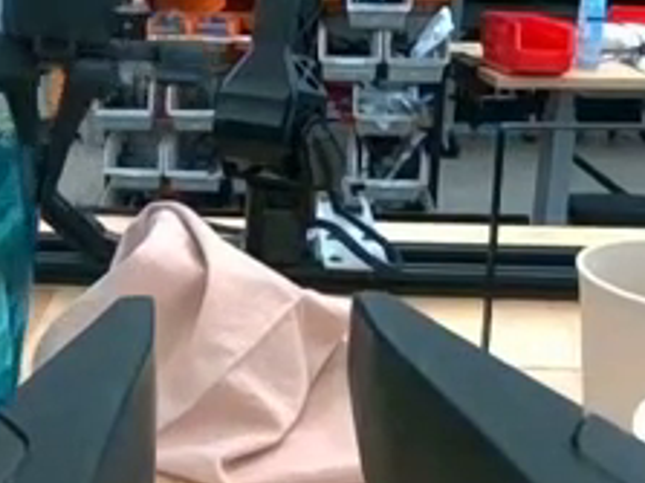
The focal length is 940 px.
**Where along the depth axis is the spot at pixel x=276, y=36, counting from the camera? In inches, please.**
Approximately 27 in

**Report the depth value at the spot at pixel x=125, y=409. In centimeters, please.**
Approximately 8 cm

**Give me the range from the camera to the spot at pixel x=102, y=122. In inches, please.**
Approximately 92 in

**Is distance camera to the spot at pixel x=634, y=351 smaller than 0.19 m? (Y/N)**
N

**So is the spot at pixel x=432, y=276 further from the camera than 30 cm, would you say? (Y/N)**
Y

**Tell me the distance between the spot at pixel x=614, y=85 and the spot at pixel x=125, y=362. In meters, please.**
Approximately 2.30 m

